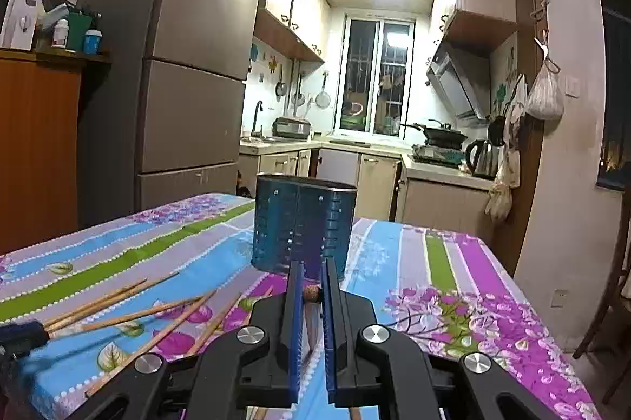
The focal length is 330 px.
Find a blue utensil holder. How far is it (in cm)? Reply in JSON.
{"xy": [303, 217], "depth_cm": 46.3}
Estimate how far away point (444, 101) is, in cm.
315.4
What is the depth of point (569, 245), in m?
1.19
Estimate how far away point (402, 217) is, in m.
1.67
